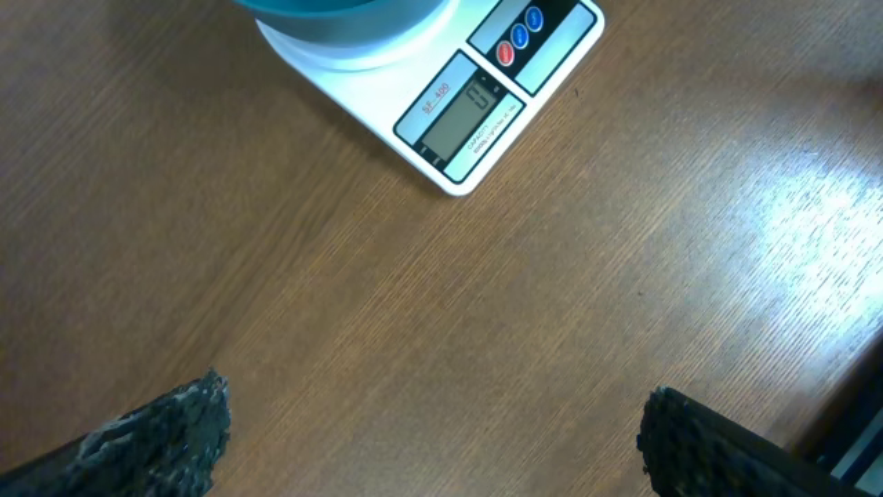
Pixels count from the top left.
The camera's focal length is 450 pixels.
With respect to the gripper tips, the lateral displacement of the scale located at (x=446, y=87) is 3 millimetres to the right.
Moving straight along its axis, the tool tip reaches the level of the scale after 228 millimetres.
